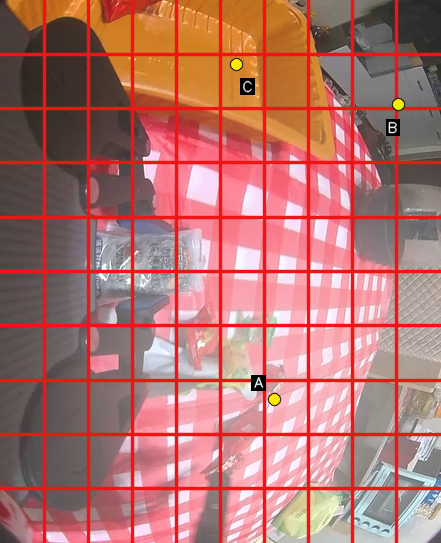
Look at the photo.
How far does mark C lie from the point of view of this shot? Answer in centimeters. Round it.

21 centimetres

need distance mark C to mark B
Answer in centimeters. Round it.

243 centimetres

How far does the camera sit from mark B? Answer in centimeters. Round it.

156 centimetres

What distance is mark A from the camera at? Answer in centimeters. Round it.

26 centimetres

